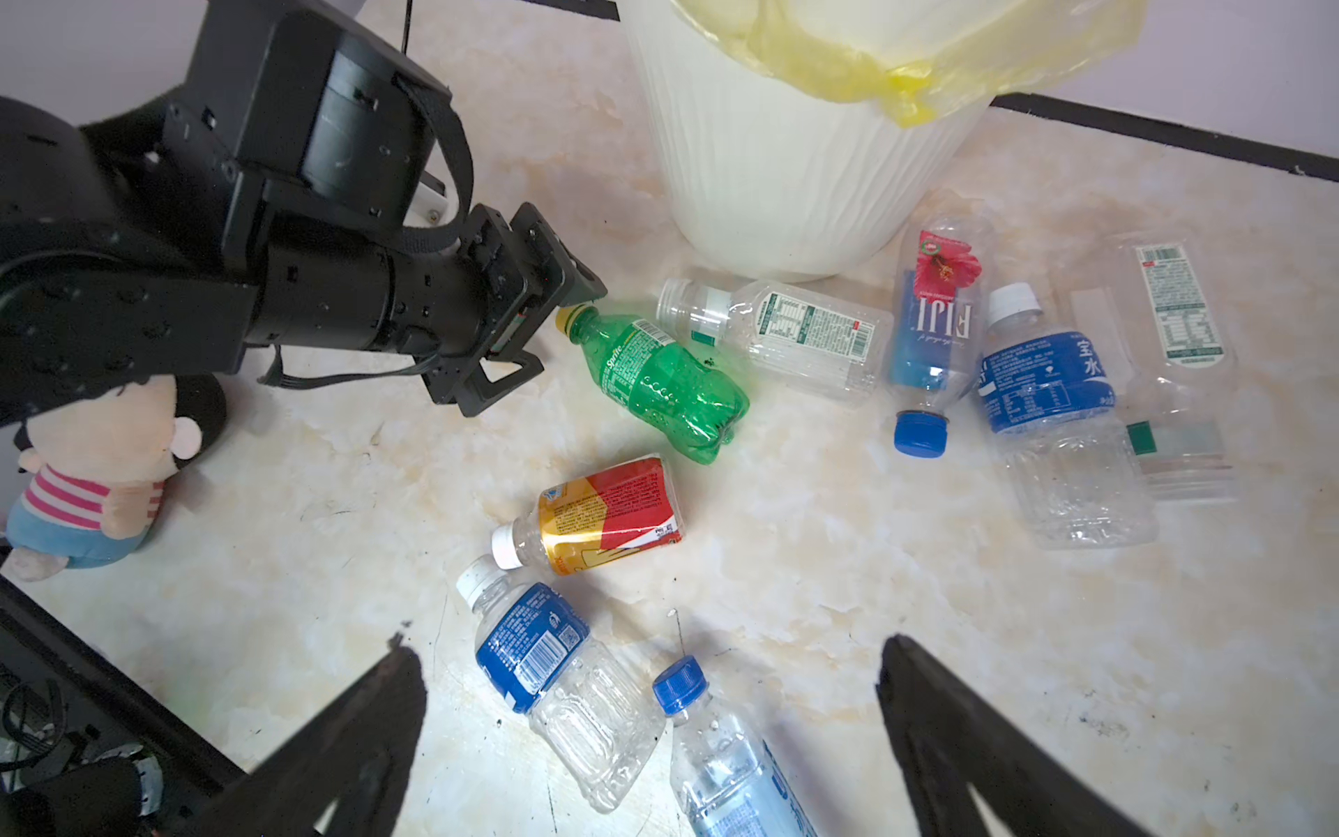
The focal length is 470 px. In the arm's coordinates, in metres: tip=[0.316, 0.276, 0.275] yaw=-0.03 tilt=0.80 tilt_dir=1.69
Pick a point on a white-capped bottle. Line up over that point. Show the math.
White-capped bottle: at (555, 672)
Going straight down, the gripper lands at: (701, 591)
Gap right in the picture ≈ -0.088 m
Gap up in the picture ≈ -0.040 m
Picture right, in the arm's axes = (cos(yaw), sin(yaw)) = (cos(-0.03), sin(-0.03)) = (1.000, -0.030)
Picture up, in the arm's axes = (-sin(yaw), cos(yaw)) = (0.030, 1.000)
Move = gap right · picture right + gap up · picture up = -0.088 · (1.000, -0.030) + (-0.040) · (0.030, 1.000) = (-0.089, -0.037) m
Goal = tip + move = (0.316, 0.276) + (-0.089, -0.037) = (0.227, 0.239) m
Length of the move = √((-0.089)² + (-0.037)²) = 0.096 m
Lined up to begin with (within 0.02 m)? 0.096 ≥ 0.02, so no
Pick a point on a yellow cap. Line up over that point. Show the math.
Yellow cap: at (565, 326)
Going straight down, the gripper lands at: (701, 591)
Gap right in the picture ≈ -0.098 m
Gap up in the picture ≈ 0.185 m
Picture right, in the arm's axes = (cos(yaw), sin(yaw)) = (cos(-0.03), sin(-0.03)) = (1.000, -0.030)
Picture up, in the arm's axes = (-sin(yaw), cos(yaw)) = (0.030, 1.000)
Move = gap right · picture right + gap up · picture up = -0.098 · (1.000, -0.030) + 0.185 · (0.030, 1.000) = (-0.092, 0.188) m
Goal = tip + move = (0.316, 0.276) + (-0.092, 0.188) = (0.224, 0.464) m
Length of the move = √((-0.092)² + 0.188²) = 0.209 m
Lined up to begin with (within 0.02 m)? 0.209 ≥ 0.02, so no
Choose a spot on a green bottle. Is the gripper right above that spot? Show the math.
Green bottle: at (681, 396)
Going straight down, the gripper lands at: (701, 591)
Gap right in the picture ≈ -0.007 m
Gap up in the picture ≈ 0.120 m
Picture right, in the arm's axes = (cos(yaw), sin(yaw)) = (cos(-0.03), sin(-0.03)) = (1.000, -0.030)
Picture up, in the arm's axes = (-sin(yaw), cos(yaw)) = (0.030, 1.000)
Move = gap right · picture right + gap up · picture up = -0.007 · (1.000, -0.030) + 0.120 · (0.030, 1.000) = (-0.003, 0.120) m
Goal = tip + move = (0.316, 0.276) + (-0.003, 0.120) = (0.313, 0.396) m
Length of the move = √((-0.003)² + 0.120²) = 0.120 m
Lined up (within 0.02 m)? 0.120 ≥ 0.02, so no
